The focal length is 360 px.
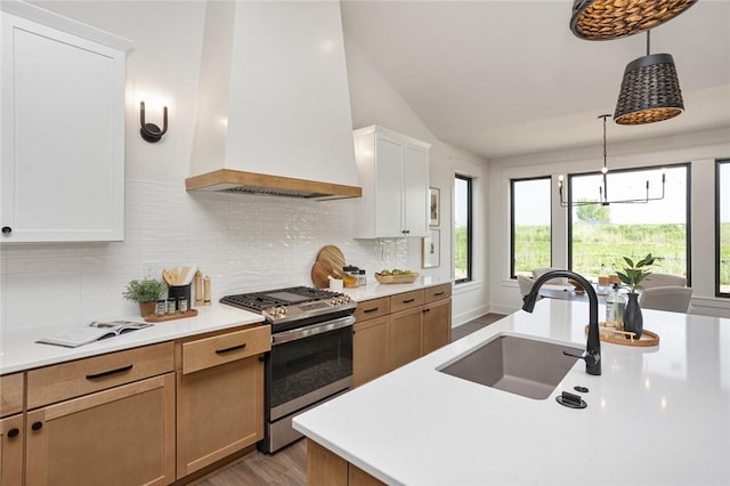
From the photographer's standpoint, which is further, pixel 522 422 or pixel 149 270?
pixel 149 270

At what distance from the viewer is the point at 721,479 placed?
750 millimetres

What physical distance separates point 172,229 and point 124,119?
2.37 feet

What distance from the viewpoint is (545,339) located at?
171 centimetres

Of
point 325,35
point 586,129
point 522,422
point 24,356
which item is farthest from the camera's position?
point 586,129

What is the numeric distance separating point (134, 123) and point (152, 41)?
569 mm

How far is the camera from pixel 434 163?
16.3ft

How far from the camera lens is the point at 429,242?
495cm

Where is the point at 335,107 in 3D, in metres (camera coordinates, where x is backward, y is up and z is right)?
(-2.87, 1.07, -0.23)

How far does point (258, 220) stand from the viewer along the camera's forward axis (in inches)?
114

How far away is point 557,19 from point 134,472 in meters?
4.25

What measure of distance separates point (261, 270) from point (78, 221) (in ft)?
4.35

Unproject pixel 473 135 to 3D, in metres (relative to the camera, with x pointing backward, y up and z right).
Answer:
(-4.80, 1.42, 1.44)

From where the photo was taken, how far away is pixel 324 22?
2.83 metres

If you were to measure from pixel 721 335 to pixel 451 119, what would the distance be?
3471 mm

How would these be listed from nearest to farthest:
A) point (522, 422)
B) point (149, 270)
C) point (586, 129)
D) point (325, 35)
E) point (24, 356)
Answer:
point (522, 422), point (24, 356), point (149, 270), point (325, 35), point (586, 129)

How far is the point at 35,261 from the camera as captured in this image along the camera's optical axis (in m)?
1.92

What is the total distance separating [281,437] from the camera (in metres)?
2.29

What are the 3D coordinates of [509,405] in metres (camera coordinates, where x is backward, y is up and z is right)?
(-1.06, -0.47, 0.42)

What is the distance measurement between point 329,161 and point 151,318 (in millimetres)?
1589

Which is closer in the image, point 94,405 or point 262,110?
point 94,405

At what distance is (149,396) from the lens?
5.85 ft

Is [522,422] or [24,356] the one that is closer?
[522,422]
